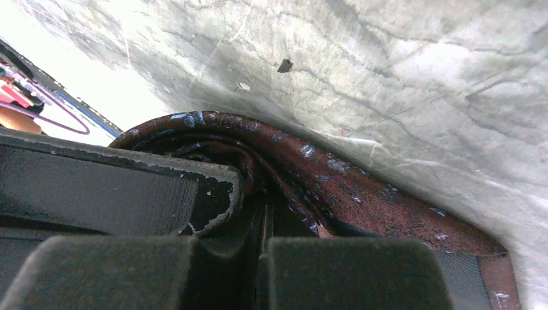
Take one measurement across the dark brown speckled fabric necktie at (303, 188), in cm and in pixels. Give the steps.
Actual size ≈ 14.5 cm
Endpoints: (156, 119), (516, 288)
Size in the image = √((516 − 156)² + (288 − 119)²) = 398 px
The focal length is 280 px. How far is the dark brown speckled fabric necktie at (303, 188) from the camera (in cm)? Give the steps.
Depth = focal length × actual size / size in the image = 280 × 14.5 / 398 = 10.2 cm
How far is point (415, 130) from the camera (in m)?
0.064
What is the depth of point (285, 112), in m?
0.091
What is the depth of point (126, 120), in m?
0.271
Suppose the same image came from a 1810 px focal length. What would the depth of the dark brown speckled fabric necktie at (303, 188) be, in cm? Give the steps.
Depth = focal length × actual size / size in the image = 1810 × 14.5 / 398 = 65.9 cm
